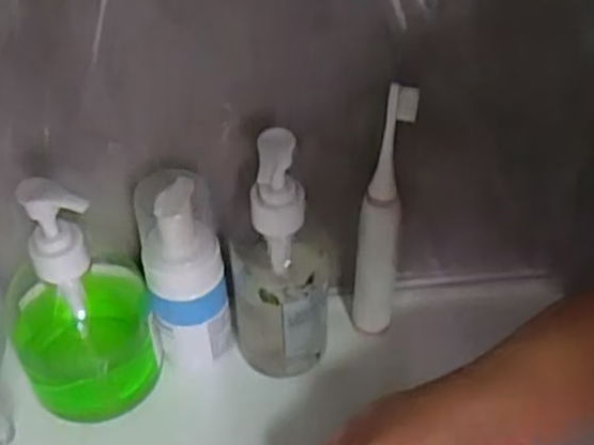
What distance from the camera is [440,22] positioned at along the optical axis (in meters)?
0.43

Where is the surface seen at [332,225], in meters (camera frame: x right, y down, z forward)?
(0.023, 0.002, 0.525)

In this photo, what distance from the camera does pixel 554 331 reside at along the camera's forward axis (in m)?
0.39

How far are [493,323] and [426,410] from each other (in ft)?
0.65

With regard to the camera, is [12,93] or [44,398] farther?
[44,398]

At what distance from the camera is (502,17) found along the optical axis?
43.9 cm

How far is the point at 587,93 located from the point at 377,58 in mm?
134

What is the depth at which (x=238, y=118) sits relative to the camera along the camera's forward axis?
1.525ft

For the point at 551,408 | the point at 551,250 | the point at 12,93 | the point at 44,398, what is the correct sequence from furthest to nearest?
1. the point at 551,250
2. the point at 44,398
3. the point at 12,93
4. the point at 551,408

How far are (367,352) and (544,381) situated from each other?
0.17m

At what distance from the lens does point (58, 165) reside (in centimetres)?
47.0

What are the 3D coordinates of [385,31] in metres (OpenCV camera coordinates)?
(0.048, -0.103, 0.432)

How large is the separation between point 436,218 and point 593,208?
0.10 meters

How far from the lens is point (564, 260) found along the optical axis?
56.3 centimetres

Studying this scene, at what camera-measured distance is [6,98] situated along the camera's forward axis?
0.44 meters

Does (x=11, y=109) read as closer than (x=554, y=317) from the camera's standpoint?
No

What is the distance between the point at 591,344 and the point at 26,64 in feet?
1.04

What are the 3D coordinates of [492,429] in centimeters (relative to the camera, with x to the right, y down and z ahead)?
(9.5, 10.0, 38.9)

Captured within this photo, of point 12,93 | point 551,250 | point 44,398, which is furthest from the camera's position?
point 551,250

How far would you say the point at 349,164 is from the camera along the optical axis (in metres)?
0.50

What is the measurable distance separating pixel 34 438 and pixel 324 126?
258 millimetres

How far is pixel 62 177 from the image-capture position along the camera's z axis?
1.563 ft
